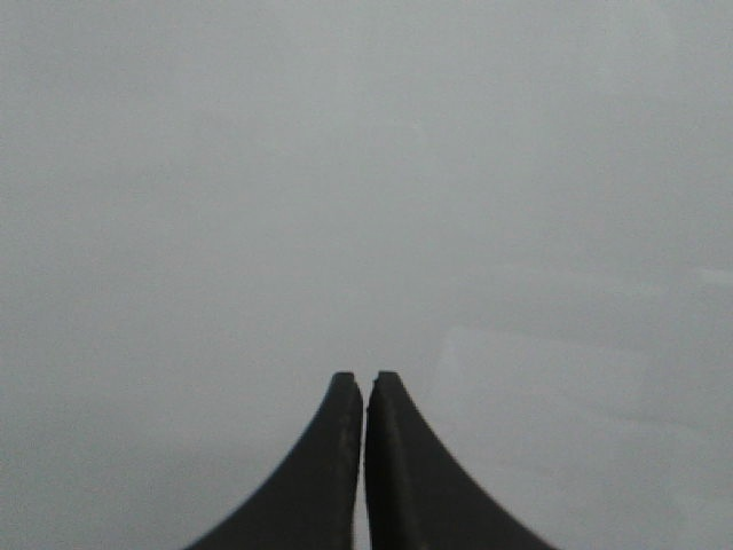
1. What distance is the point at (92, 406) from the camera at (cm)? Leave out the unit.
22
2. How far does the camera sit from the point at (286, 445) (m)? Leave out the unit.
0.22
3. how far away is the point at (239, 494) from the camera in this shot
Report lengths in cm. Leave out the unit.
22
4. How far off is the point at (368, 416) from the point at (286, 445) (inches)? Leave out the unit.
5
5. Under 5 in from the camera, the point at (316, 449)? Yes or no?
yes
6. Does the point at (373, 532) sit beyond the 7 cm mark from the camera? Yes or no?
yes
